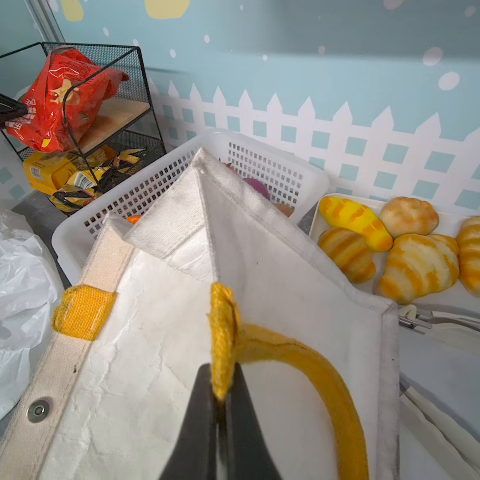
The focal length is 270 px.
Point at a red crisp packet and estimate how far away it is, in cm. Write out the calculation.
Pixel: (39, 129)
Endpoints: (36, 150), (91, 62)
Apparent size = sqrt((91 - 36)^2 + (150 - 62)^2) = 104 px
True size ≈ 15.7 cm
Depth = focal length * true size / apparent size = 270 * 15.7 / 104 = 40.8 cm
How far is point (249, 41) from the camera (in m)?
0.45
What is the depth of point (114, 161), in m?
0.53
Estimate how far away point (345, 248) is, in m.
0.38
